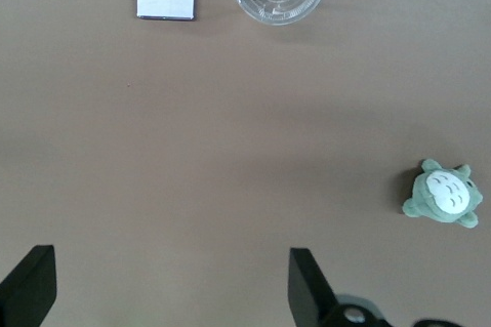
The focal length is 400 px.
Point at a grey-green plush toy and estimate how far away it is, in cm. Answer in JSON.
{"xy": [444, 194], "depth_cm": 54.8}
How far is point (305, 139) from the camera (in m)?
0.590
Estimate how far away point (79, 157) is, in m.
0.585
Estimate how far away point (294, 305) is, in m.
0.137
